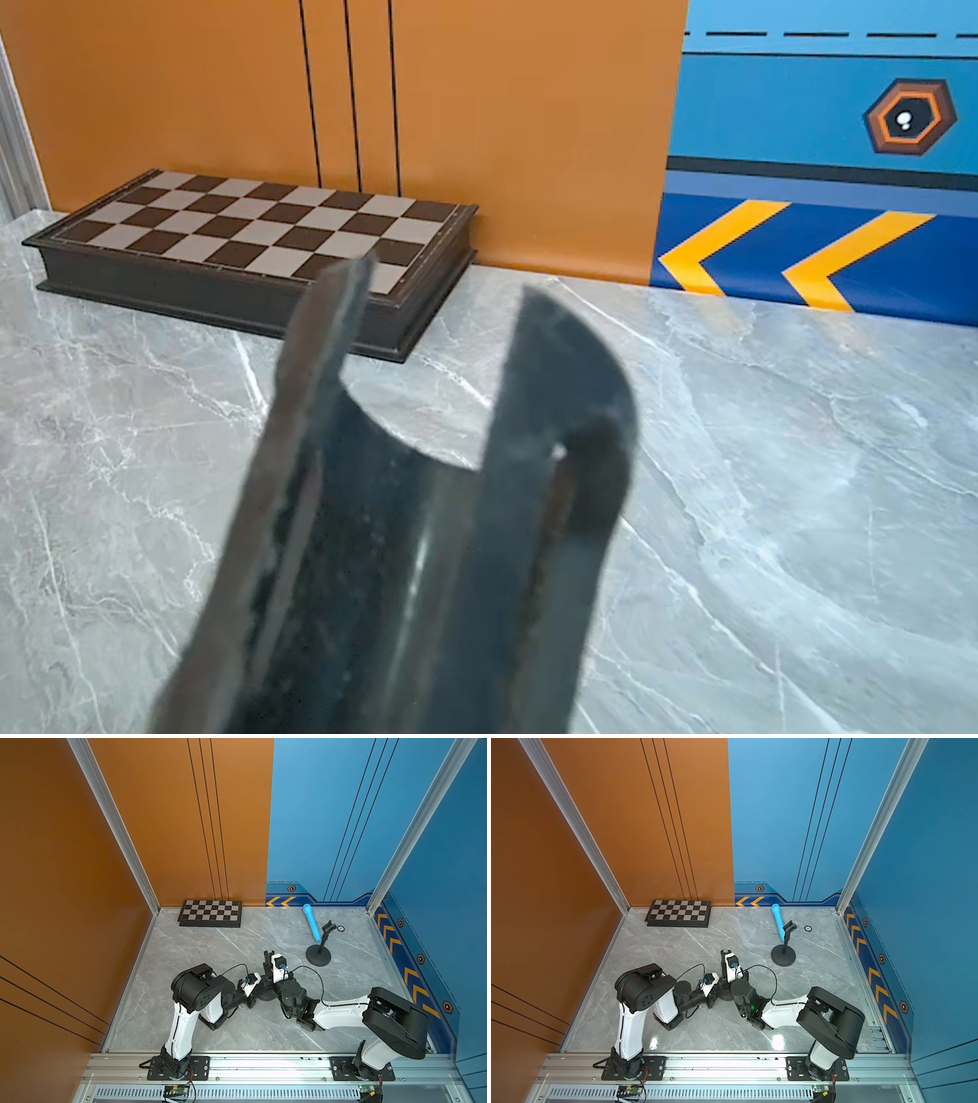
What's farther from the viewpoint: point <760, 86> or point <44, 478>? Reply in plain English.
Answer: That would be point <760, 86>.
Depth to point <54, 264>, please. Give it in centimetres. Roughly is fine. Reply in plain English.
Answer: The depth is 50 cm.
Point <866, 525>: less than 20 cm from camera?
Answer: No.
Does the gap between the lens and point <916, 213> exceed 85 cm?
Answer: No.
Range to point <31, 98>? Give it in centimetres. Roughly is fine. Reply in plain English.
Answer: Around 62 cm.
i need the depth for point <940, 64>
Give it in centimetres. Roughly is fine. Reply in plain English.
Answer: It's roughly 46 cm from the lens.
